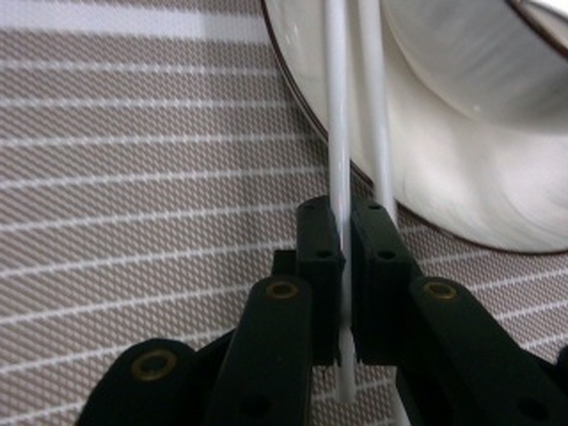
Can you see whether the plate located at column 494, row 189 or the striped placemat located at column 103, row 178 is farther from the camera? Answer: The plate
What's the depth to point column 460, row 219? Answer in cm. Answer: 13.2 cm
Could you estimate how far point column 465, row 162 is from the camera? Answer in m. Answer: 0.150 m
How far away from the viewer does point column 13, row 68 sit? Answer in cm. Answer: 12.1 cm
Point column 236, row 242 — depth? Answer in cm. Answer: 12.7 cm
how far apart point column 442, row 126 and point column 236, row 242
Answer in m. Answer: 0.093 m
